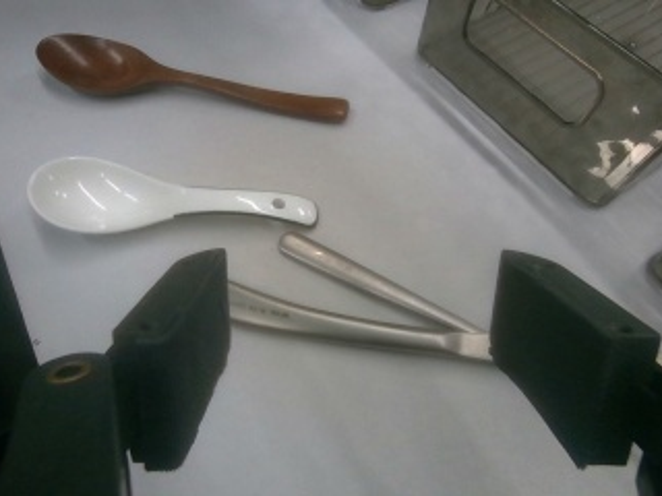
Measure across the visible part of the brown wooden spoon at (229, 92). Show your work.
Real span ≈ 17.8 cm
Edge pixels: (37, 54), (343, 115)
Apparent span = √((343 - 37)² + (115 - 54)²) = 312 px
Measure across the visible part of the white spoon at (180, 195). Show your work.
Real span ≈ 12.0 cm
Edge pixels: (29, 195), (292, 195)
Apparent span = 292 - 29 = 263 px
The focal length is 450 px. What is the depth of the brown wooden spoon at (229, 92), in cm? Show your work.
Distance from the camera = focal length × real span / apparent span = 450 × 17.8 / 312 = 25.7 cm
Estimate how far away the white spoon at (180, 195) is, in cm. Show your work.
Distance from the camera = focal length × real span / apparent span = 450 × 12.0 / 263 = 20.5 cm
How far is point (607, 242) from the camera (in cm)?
22.8
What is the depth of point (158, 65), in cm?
26.1
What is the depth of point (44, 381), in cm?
6.3
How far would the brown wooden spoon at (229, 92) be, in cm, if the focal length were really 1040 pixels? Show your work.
Distance from the camera = focal length × real span / apparent span = 1040 × 17.8 / 312 = 59.3 cm
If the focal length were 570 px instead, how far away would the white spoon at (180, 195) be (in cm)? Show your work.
Distance from the camera = focal length × real span / apparent span = 570 × 12.0 / 263 = 26.0 cm
